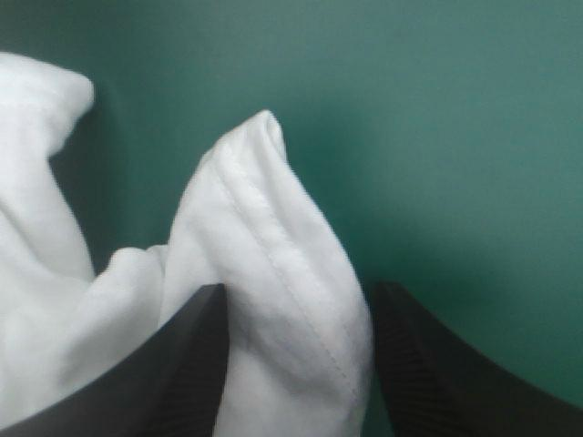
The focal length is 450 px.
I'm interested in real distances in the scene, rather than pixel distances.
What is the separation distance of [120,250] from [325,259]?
0.169 ft

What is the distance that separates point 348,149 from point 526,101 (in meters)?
0.048

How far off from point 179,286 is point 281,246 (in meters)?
0.030

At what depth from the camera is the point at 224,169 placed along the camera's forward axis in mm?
112

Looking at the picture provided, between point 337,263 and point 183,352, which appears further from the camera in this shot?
point 337,263

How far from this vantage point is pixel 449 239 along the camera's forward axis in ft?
0.403

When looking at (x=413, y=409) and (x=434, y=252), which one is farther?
(x=434, y=252)

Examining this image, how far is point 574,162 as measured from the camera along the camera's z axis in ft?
0.390

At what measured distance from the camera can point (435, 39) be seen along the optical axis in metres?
0.119

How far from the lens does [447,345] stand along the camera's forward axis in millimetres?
86

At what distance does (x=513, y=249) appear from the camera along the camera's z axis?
122 mm

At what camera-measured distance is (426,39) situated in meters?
0.119

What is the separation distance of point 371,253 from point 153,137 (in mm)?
69

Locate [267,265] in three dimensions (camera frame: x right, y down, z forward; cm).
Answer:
(-0.6, 1.6, 10.9)

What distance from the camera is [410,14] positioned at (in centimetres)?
11.8

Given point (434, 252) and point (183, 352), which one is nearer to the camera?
point (183, 352)

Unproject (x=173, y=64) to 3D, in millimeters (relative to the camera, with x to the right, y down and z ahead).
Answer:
(-32, -36, 124)

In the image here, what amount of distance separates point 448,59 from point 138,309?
10.2 cm

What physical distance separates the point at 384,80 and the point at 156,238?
77 millimetres

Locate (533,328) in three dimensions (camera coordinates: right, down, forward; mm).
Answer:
(66, 36, 124)

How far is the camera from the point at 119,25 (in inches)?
4.87
